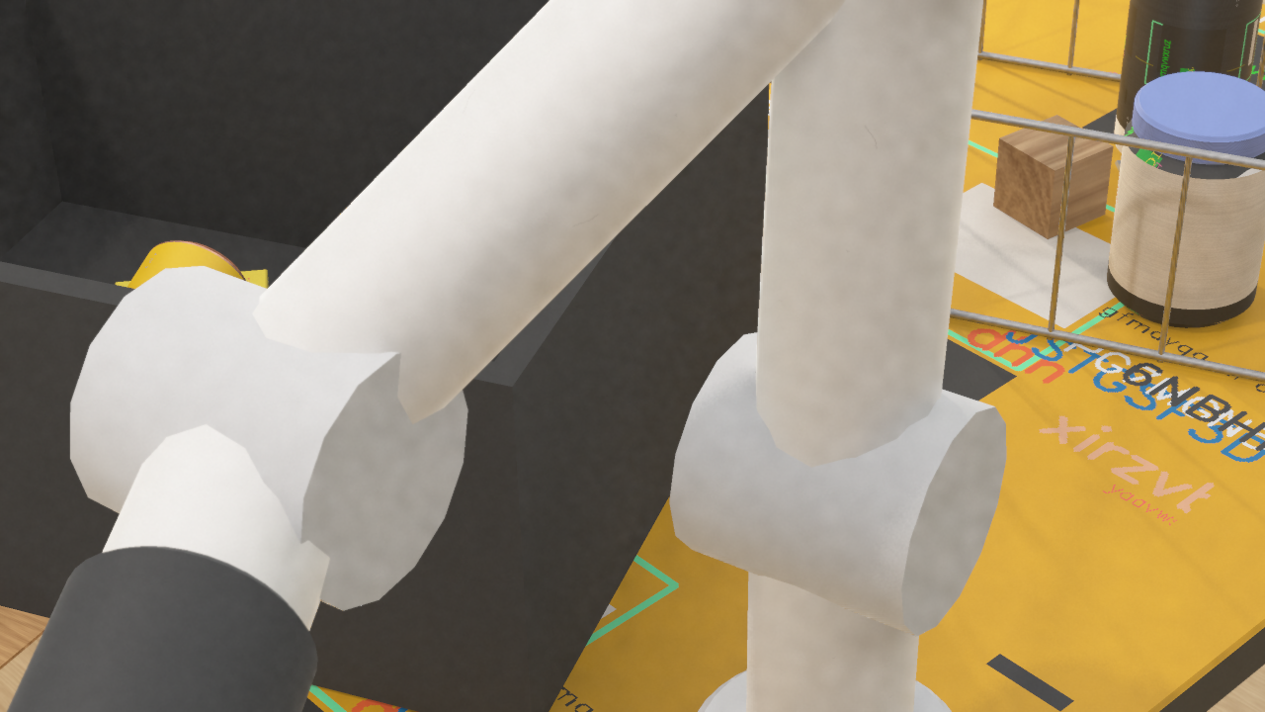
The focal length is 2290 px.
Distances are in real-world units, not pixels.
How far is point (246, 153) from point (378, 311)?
0.540 meters

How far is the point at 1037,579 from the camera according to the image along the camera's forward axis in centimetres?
96.6

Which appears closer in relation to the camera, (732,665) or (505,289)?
(505,289)

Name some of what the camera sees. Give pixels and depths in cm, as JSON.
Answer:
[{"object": "block", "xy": [1043, 176], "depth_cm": 116.9}]

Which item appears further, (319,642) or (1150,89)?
(1150,89)

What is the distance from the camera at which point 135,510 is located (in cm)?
62.7

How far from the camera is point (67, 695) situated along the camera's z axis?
1.880ft

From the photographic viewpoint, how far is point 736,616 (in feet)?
3.118

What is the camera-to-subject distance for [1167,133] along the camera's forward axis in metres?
1.061

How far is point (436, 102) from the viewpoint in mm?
1100

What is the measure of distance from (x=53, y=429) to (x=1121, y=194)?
0.518 m

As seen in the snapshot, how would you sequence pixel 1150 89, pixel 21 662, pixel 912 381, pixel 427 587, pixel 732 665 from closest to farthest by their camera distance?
pixel 912 381, pixel 427 587, pixel 732 665, pixel 1150 89, pixel 21 662

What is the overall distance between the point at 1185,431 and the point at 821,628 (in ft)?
1.122

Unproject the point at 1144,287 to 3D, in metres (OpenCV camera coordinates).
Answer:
(0.247, -0.033, 1.107)

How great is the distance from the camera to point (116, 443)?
656mm

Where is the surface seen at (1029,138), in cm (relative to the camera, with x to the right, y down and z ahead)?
(20.5, -11.2, 118.6)

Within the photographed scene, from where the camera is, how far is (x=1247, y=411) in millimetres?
1060

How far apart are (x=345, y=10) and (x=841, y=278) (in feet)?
1.519
